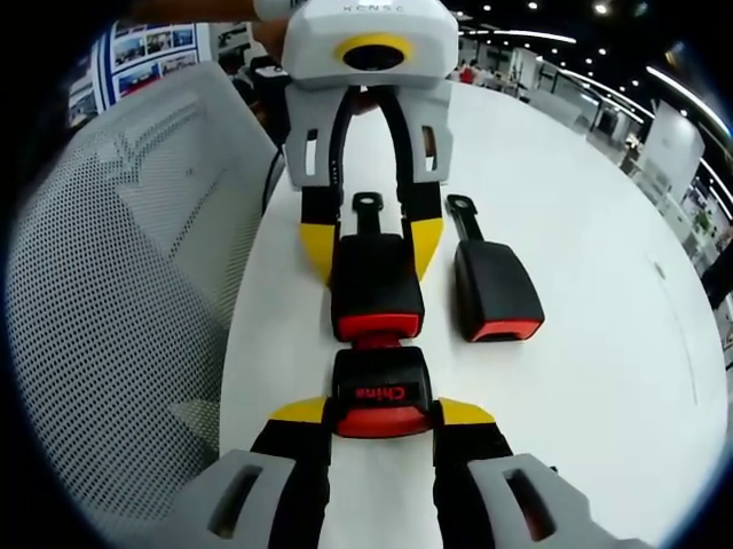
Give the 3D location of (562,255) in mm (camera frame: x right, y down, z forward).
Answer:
(206, -31, 205)

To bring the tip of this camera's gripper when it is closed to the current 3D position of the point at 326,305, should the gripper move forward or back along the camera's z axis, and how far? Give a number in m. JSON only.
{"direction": "forward", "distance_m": 0.042}

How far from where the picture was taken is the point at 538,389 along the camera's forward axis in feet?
0.429

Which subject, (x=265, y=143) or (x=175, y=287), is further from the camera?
(x=265, y=143)

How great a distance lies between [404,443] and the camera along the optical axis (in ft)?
0.383

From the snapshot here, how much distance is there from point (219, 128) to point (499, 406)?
35.3cm

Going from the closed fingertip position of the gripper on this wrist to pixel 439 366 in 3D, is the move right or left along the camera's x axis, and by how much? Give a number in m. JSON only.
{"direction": "right", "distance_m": 0.037}

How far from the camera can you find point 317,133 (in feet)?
0.378

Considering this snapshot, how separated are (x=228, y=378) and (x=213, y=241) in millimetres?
122

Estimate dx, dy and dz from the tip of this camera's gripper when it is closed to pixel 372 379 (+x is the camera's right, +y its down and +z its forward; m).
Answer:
(-0.005, -0.015, -0.013)

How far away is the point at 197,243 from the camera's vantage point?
16.5cm

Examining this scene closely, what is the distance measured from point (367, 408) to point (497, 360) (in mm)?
97

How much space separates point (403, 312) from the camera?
0.131 m

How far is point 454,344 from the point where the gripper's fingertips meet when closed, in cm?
6.0

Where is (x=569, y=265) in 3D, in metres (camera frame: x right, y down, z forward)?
(0.209, -0.019, 0.197)

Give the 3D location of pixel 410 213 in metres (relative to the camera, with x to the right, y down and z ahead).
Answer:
(0.023, -0.045, 0.148)

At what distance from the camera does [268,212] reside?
0.746ft

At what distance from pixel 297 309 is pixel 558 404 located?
0.671 feet

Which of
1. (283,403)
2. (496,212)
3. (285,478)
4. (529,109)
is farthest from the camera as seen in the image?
(529,109)

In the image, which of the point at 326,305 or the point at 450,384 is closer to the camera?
the point at 450,384

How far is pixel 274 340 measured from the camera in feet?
0.496

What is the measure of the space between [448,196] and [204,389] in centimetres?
28.4

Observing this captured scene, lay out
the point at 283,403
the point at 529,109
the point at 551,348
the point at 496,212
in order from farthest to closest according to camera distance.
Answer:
the point at 529,109 > the point at 496,212 > the point at 551,348 > the point at 283,403

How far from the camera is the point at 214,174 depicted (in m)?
0.185

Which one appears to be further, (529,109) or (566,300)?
(529,109)

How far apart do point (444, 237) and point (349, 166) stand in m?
0.159

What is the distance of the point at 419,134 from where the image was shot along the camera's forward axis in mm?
122
